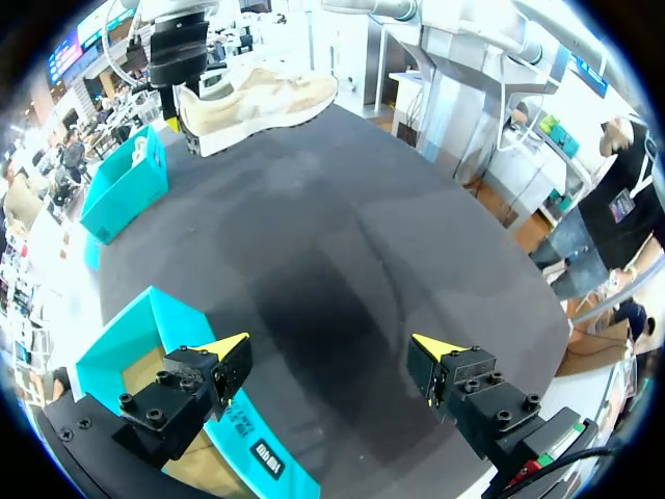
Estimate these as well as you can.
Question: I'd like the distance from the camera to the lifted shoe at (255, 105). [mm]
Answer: ~259 mm

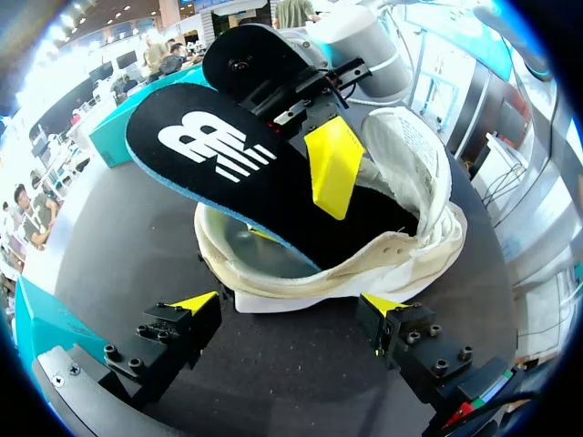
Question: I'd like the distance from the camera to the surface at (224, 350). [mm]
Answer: ~157 mm

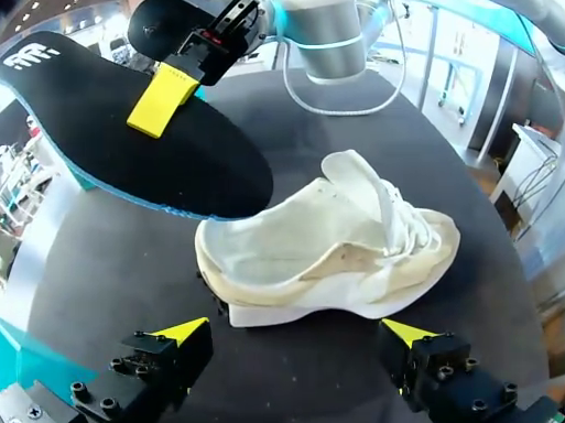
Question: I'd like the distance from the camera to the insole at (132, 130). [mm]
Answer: ~96 mm

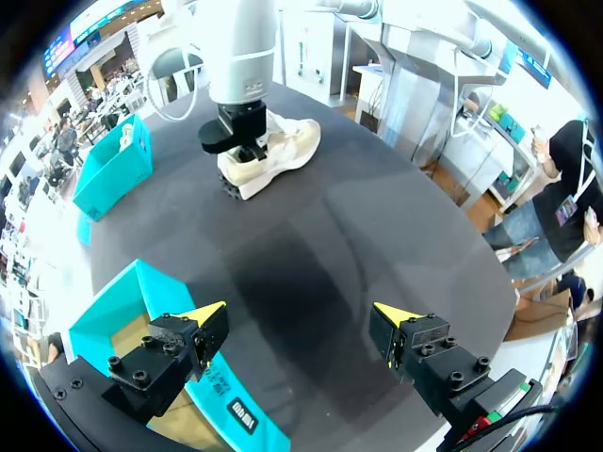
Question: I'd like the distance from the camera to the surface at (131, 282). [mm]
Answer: ~223 mm

